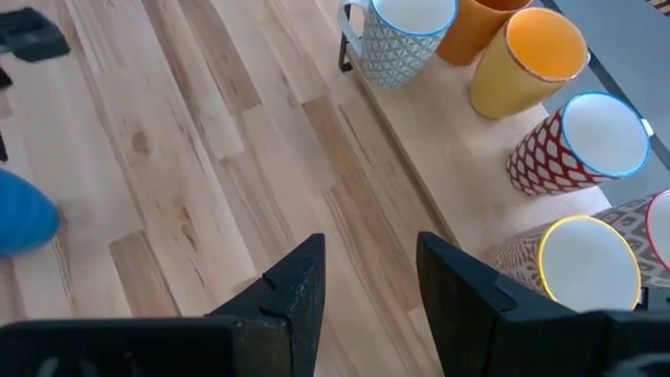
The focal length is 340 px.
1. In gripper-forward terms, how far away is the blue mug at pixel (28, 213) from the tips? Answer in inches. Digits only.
7.4
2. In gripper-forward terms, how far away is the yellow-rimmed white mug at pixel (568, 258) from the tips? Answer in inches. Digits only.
5.1
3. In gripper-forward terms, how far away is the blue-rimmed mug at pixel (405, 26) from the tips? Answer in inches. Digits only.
10.3
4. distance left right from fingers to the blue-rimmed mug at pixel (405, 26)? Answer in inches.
right 2.0
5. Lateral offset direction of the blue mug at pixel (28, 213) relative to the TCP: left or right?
left
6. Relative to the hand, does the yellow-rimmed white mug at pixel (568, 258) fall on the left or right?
right
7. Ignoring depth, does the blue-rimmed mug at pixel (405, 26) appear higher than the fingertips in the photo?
yes
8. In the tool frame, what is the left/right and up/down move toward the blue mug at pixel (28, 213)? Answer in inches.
left 11.9 / down 2.9
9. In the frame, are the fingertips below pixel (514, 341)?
no
